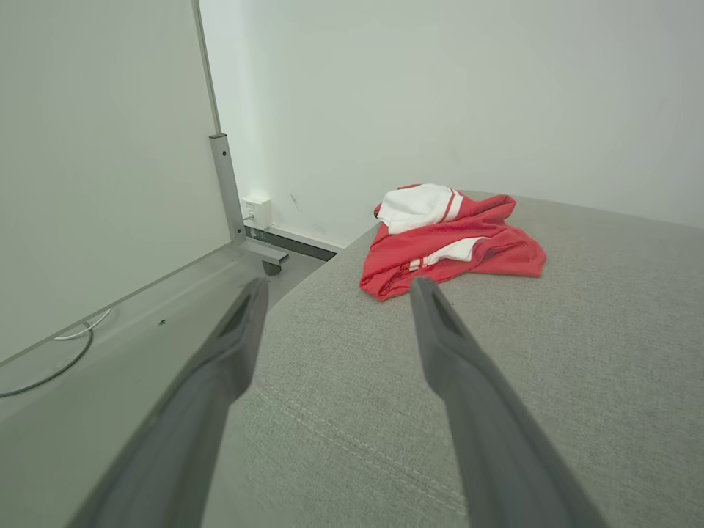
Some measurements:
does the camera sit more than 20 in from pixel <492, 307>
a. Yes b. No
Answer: b.
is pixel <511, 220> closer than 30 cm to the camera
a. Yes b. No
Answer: b.
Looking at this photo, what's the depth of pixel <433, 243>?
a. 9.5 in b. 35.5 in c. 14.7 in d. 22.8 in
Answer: c.
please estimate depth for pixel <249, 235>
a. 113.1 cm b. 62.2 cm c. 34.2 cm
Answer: a.
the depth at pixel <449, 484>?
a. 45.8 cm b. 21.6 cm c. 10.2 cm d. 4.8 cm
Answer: b.
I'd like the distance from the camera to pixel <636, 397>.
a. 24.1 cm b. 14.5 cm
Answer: a.
